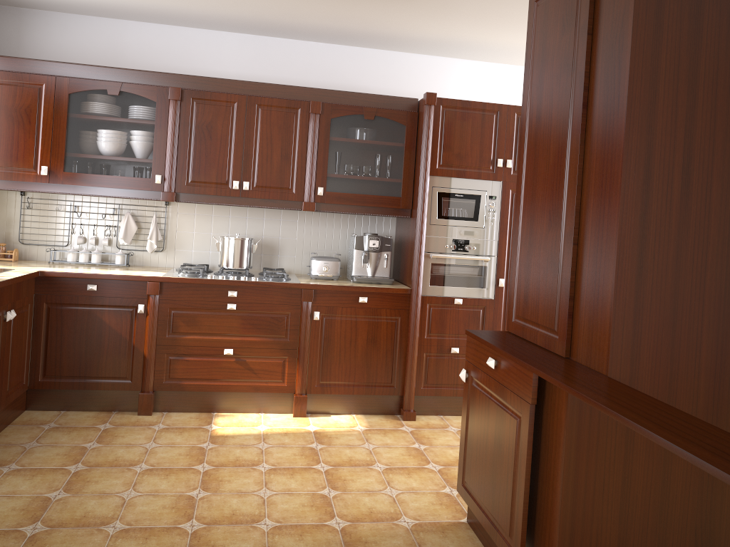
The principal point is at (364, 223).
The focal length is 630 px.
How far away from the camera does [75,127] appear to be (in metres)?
3.72

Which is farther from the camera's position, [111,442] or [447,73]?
[447,73]

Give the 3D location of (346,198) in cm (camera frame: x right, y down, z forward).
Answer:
(-12, -16, 400)

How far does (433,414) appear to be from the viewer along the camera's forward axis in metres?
4.03

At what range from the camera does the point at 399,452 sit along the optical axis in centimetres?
334

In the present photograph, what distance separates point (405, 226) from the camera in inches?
167

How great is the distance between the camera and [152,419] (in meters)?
3.61

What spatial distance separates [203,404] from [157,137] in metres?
1.63

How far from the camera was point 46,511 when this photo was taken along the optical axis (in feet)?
8.09

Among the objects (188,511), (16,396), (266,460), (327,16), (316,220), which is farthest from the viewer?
(316,220)

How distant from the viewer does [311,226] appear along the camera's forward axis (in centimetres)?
443

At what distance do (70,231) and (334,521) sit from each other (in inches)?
106

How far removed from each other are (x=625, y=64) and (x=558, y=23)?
49 centimetres

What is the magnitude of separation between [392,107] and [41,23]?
235 cm

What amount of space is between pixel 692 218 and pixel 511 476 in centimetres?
102

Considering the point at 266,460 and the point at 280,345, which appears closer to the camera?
the point at 266,460

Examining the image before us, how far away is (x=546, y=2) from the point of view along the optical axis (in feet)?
8.04

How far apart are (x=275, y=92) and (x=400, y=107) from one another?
802 mm

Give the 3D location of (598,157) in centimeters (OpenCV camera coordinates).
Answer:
(76, -21, 204)

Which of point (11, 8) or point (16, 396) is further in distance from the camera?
point (11, 8)

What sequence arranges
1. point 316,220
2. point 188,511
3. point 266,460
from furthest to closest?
point 316,220 > point 266,460 > point 188,511

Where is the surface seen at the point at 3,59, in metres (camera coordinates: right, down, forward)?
(-2.10, -0.95, 3.66)

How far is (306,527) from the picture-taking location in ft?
8.11
